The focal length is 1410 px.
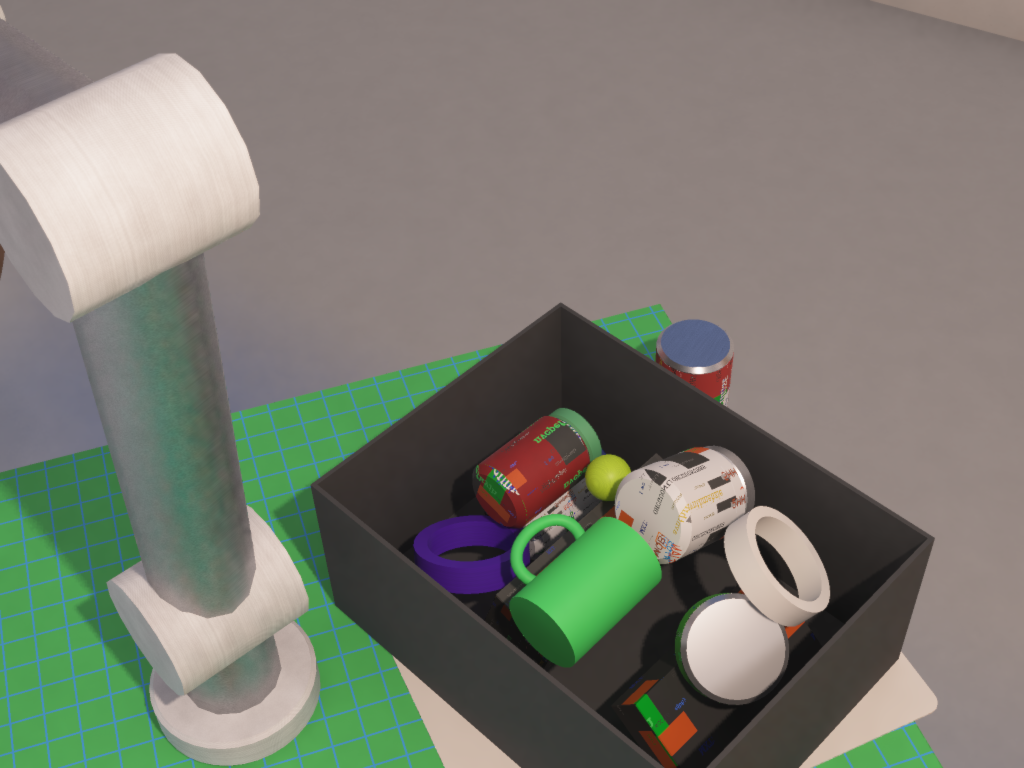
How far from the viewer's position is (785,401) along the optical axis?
2.49 meters

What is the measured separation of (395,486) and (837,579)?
39.3cm

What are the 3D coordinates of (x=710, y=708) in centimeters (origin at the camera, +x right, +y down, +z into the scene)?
(15.8, 25.8, 111.8)

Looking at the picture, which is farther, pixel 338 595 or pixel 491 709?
pixel 338 595

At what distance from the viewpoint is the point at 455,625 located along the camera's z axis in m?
1.09

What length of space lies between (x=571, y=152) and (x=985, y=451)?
1.10 metres

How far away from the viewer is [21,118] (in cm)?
73.3

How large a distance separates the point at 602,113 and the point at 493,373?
76.71 inches

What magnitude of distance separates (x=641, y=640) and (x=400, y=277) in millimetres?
1611

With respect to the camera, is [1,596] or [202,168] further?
[1,596]

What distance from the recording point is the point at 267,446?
141.6cm

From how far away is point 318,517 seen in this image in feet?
3.88

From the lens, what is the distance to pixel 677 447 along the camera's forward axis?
128.2 centimetres

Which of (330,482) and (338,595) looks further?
(338,595)

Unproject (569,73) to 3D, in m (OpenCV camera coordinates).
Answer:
(0.132, -0.711, 3.225)

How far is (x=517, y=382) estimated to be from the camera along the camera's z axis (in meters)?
1.31

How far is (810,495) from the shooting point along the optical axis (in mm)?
1177
